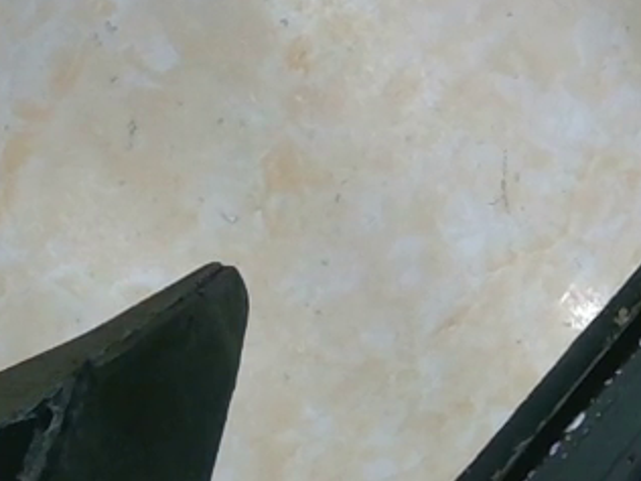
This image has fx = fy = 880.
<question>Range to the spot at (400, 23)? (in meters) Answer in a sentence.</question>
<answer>The camera sees the spot at (400, 23) at a depth of 0.382 meters.</answer>
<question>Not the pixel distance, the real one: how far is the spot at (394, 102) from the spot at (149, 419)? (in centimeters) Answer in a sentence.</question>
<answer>Between the spot at (394, 102) and the spot at (149, 419), the distance is 28.9 centimeters.</answer>
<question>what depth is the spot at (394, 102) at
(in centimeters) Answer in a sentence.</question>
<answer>The spot at (394, 102) appears at a camera distance of 38.9 centimeters.</answer>
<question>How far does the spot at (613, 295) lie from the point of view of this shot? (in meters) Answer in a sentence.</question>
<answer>Relative to the camera, the spot at (613, 295) sits at a depth of 0.454 meters.</answer>
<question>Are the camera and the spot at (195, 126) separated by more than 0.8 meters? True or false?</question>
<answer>False.</answer>
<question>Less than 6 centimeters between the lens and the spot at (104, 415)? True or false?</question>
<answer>False.</answer>
